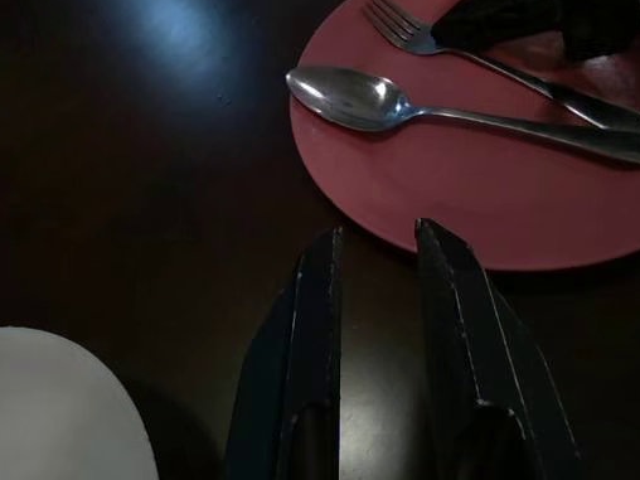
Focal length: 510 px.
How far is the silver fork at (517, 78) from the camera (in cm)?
27.7
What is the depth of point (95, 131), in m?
0.302
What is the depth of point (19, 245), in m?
0.268
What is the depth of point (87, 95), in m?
0.323
